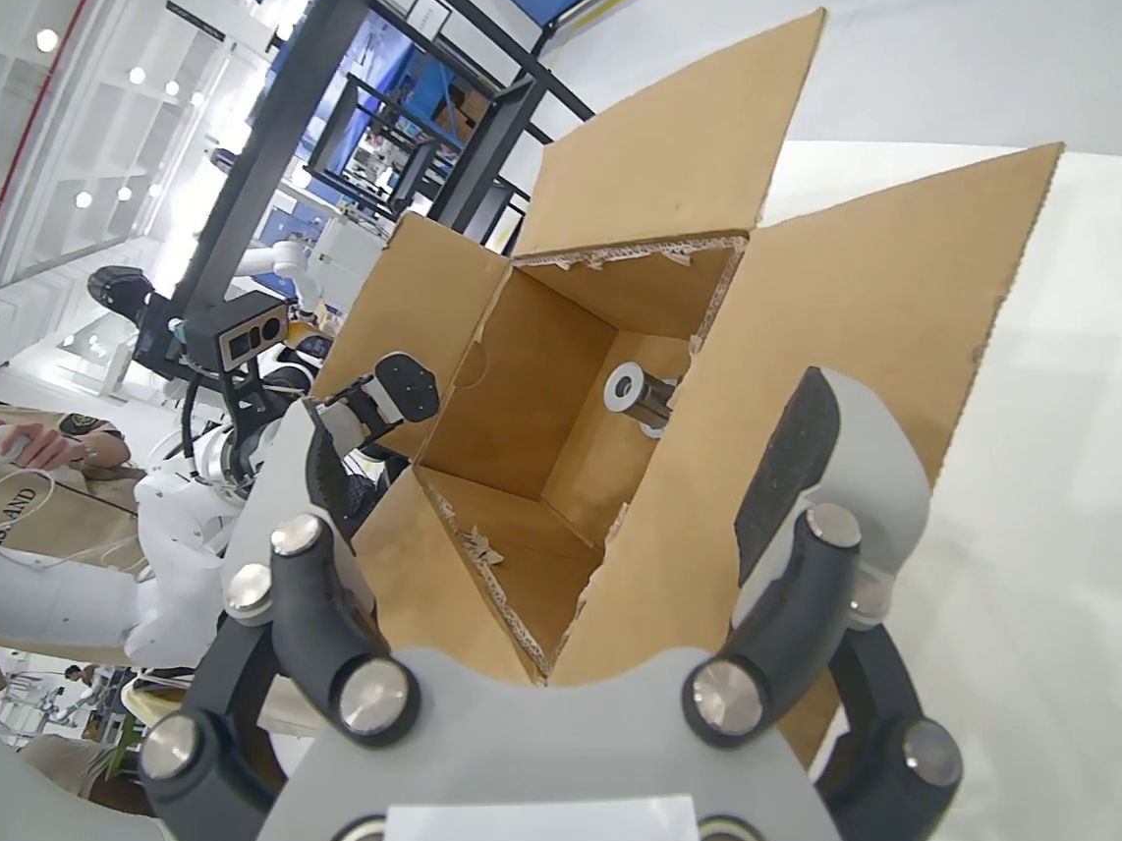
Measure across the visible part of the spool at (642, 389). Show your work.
Physical span ≈ 4.0 cm
Opposite edges: (628, 417), (650, 374)
Span in pixels = √((650 − 628)² + (417 − 374)²) = 48 px
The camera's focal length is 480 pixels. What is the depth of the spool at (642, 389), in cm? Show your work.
Distance = focal length × physical span / span in pixels = 480 × 4.0 / 48 = 40.0 cm
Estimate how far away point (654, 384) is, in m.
0.39
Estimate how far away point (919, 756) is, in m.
0.06
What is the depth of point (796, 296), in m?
0.16
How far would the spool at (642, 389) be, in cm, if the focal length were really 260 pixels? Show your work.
Distance = focal length × physical span / span in pixels = 260 × 4.0 / 48 = 21.7 cm
